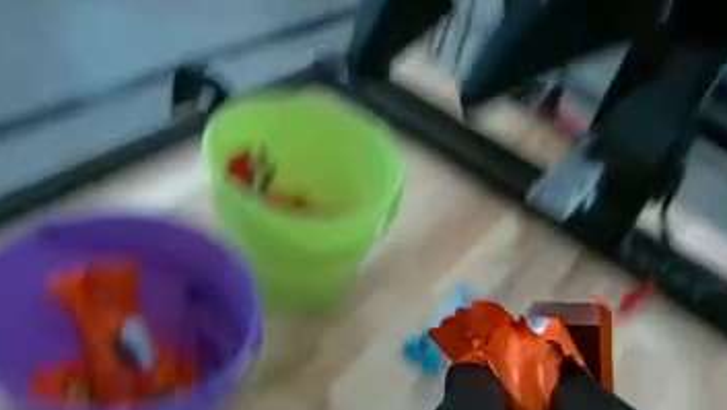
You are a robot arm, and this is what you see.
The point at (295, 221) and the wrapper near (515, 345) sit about 0.37 meters from each other.
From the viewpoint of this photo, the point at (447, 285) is 0.60 meters away.
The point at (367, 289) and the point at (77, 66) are 1.90 meters apart.
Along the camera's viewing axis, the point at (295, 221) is 0.46 meters out.
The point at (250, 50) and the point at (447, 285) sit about 2.04 meters from each other.
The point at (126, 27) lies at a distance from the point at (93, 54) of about 0.21 meters.
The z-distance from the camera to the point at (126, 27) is 2.43 meters.
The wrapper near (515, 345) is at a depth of 0.09 meters.
